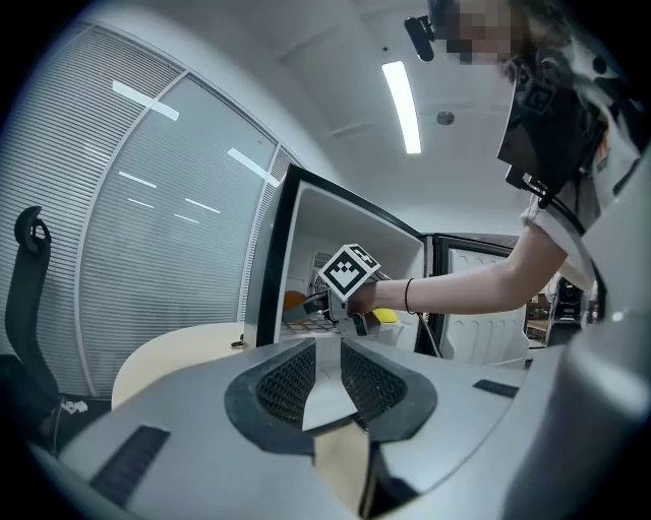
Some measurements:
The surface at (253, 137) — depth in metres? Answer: From the viewpoint of this photo, the surface at (253, 137) is 1.103 m away.
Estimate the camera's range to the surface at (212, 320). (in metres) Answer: In camera coordinates, the surface at (212, 320) has a depth of 0.931 m.
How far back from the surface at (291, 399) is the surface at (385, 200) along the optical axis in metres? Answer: Subtracting the depth of the surface at (291, 399) from that of the surface at (385, 200) gives 2.693 m.
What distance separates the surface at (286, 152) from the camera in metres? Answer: Seen from the camera, the surface at (286, 152) lies at a depth of 1.445 m.
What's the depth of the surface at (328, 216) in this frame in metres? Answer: The scene depth at the surface at (328, 216) is 0.296 m.
